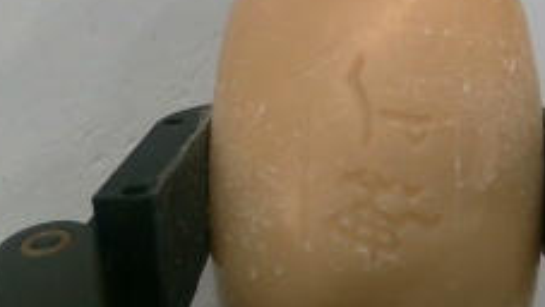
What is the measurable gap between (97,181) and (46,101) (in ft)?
0.079

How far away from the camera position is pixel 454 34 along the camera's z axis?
8.0 cm

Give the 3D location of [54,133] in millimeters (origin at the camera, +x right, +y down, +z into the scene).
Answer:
(-54, -5, 137)

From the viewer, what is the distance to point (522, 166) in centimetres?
8.2

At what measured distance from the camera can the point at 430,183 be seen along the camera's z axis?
77 millimetres

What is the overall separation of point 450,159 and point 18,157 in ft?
0.354

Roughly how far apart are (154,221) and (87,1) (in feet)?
0.286

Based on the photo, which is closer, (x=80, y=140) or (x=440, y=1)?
(x=440, y=1)

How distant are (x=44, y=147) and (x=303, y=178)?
0.275 ft

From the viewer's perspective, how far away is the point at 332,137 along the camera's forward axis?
0.258 feet

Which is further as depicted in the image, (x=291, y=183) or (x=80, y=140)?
(x=80, y=140)

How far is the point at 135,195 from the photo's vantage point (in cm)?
7.5

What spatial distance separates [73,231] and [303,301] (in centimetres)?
3.5

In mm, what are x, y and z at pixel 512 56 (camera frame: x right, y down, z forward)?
(40, -16, 83)

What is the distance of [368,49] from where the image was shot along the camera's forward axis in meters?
0.079

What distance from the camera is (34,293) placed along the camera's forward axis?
66 mm

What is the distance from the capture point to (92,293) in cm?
6.6

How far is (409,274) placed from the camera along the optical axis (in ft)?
0.254

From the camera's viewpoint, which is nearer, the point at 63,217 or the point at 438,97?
the point at 438,97

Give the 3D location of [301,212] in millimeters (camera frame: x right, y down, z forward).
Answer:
(5, 9, 80)
